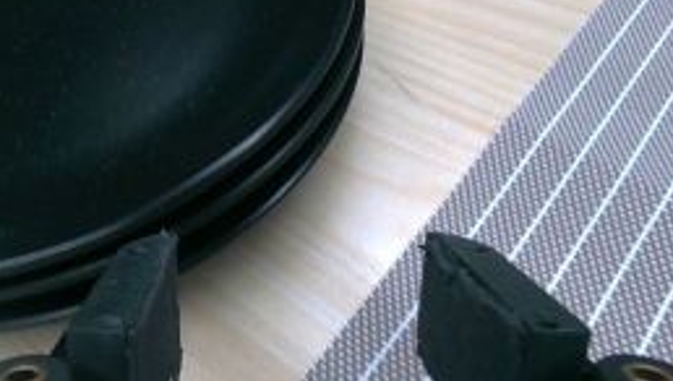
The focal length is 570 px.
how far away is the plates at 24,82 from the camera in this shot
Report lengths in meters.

0.18 meters

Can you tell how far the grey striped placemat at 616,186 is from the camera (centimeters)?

18 centimeters

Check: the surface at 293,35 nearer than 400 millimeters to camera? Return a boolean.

True

